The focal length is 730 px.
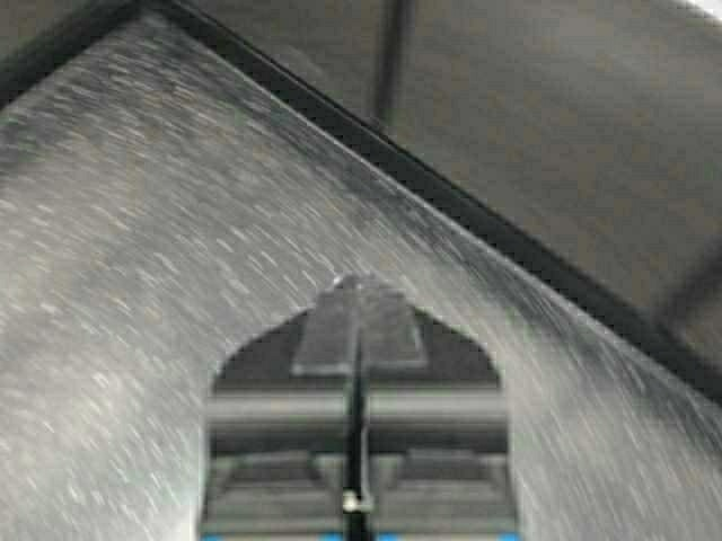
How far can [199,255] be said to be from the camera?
942mm

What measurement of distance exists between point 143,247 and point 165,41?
351mm

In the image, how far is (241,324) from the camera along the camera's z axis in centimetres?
90.6

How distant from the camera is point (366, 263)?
3.168 feet

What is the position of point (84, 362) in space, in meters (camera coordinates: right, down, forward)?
(-0.366, 0.131, 0.859)

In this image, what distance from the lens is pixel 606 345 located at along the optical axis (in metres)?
0.953

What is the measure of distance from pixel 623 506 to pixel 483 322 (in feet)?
0.910

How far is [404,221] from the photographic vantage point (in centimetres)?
100.1

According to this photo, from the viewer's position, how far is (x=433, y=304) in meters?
0.948

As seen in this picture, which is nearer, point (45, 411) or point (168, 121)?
point (45, 411)

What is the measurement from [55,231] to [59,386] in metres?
0.210

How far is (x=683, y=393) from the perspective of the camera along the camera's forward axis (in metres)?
0.931

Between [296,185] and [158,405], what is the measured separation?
13.62 inches

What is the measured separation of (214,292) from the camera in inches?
36.25

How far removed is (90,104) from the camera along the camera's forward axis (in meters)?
1.032

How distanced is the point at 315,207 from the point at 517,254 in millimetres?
282

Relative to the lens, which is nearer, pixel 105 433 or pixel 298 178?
pixel 105 433

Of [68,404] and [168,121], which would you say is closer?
[68,404]

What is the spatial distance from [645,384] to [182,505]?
0.586 m

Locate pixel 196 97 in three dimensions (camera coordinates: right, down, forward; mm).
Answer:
(-284, -227, 1054)

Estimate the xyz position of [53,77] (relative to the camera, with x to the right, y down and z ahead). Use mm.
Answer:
(-491, -255, 1047)
